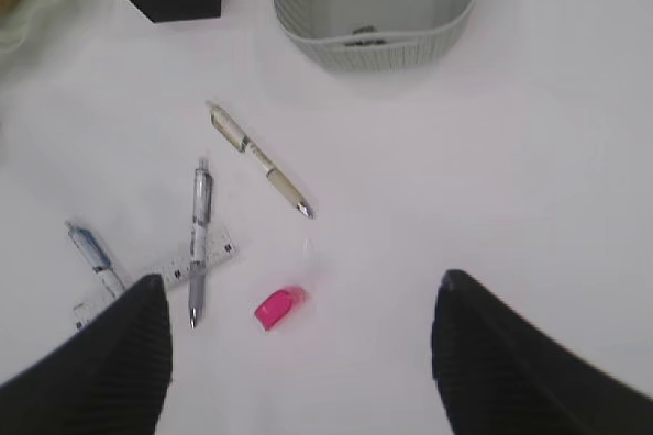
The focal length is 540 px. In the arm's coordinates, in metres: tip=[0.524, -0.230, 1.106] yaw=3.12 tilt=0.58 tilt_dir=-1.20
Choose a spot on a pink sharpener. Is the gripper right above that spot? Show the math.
Pink sharpener: at (277, 305)
Spot straight below the gripper: (387, 244)
Offset right in the picture ≈ -0.083 m
Offset up in the picture ≈ -0.045 m
Picture right, in the arm's axes = (cos(yaw), sin(yaw)) = (cos(3.12), sin(3.12)) = (-1.000, 0.022)
Picture up, in the arm's axes = (-sin(yaw), cos(yaw)) = (-0.022, -1.000)
Move = offset right × picture right + offset up × picture up = -0.083 × (-1.000, 0.022) + (-0.045) × (-0.022, -1.000) = (0.084, 0.043) m
Target = tip + move = (0.524, -0.230) + (0.084, 0.043) = (0.608, -0.187) m
Distance to move = √(0.084² + 0.043²) = 0.094 m
Lined up (within 0.02 m)? 0.094 ≥ 0.02, so no
